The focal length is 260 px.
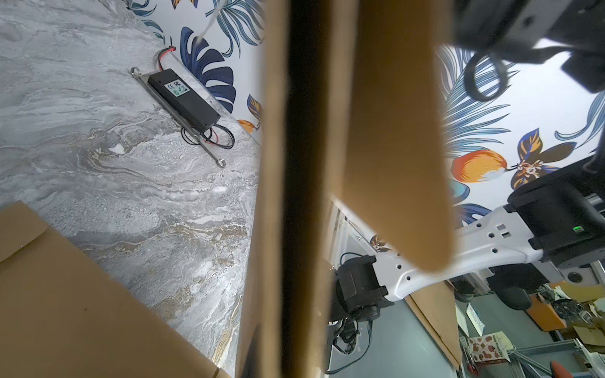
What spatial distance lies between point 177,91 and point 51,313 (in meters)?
0.406

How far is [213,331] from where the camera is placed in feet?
1.129

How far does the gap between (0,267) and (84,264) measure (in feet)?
0.221

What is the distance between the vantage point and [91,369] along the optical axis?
0.237 meters

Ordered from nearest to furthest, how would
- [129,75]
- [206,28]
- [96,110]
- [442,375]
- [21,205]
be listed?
[21,205] < [96,110] < [129,75] < [206,28] < [442,375]

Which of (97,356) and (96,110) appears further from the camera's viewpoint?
(96,110)

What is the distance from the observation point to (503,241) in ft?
1.230

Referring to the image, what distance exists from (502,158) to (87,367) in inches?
29.92

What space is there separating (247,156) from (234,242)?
0.222 meters

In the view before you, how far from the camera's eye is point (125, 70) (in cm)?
46.5

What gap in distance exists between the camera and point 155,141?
0.434 m

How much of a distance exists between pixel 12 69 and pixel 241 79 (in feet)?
1.426

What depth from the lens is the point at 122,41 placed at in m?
0.496

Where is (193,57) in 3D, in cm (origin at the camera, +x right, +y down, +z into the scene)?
(-29.3, -32.7, 66.7)

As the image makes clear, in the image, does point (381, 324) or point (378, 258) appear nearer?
point (378, 258)

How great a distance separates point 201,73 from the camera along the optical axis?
0.682 meters

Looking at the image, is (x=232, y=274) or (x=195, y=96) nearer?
(x=232, y=274)

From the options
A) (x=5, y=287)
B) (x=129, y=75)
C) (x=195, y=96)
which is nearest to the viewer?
(x=5, y=287)

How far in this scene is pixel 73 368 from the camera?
22.8 centimetres

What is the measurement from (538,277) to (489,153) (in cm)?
30.8

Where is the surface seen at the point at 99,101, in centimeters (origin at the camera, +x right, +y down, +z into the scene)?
(-33.3, -13.4, 39.2)

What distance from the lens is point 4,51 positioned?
0.323m

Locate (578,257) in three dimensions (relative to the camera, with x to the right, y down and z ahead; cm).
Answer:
(32.1, 7.7, 34.2)
